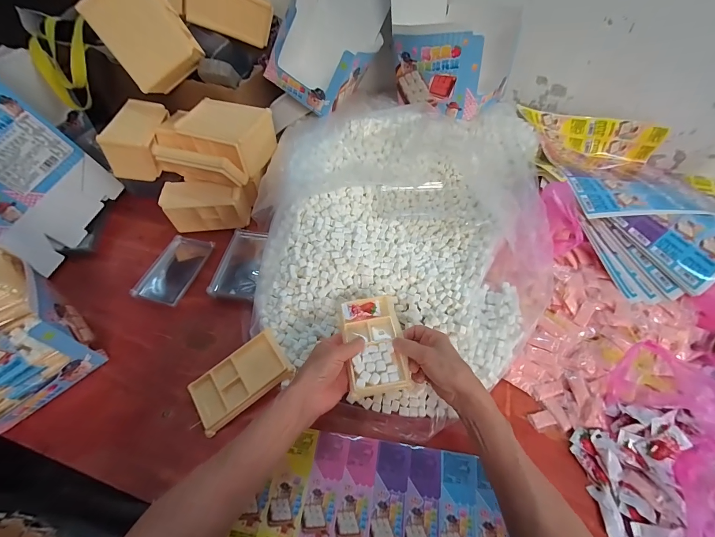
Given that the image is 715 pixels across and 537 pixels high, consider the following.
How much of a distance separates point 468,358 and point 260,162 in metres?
0.512

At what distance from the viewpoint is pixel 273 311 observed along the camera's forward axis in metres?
0.491

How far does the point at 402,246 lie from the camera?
1.883 feet

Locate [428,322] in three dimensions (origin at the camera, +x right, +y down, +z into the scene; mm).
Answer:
(114, 87, 499)

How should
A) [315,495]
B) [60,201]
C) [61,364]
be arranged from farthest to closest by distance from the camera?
[60,201] → [61,364] → [315,495]

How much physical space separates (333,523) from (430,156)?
0.617 meters

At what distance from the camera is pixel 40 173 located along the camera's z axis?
54.3cm

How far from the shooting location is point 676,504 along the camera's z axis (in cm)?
35.6

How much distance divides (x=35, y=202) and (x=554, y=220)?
88.8 cm

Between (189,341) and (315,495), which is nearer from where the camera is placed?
(315,495)

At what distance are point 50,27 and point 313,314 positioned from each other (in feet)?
2.352

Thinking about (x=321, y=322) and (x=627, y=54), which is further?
(x=627, y=54)

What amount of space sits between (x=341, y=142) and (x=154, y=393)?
523mm

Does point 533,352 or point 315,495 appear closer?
point 315,495

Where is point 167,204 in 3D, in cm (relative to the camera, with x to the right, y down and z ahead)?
(-34.1, -11.5, 56.0)

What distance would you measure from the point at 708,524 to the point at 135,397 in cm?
71.6

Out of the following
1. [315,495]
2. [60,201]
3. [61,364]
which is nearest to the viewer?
[315,495]

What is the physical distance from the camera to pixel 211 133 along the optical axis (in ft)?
1.850

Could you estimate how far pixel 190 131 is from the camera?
563 mm

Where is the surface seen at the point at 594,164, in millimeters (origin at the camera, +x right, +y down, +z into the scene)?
(555, -242, 728)

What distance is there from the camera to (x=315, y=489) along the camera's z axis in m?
0.383

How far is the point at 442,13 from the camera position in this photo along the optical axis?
0.644 metres

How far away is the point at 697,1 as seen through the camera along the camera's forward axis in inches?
21.56
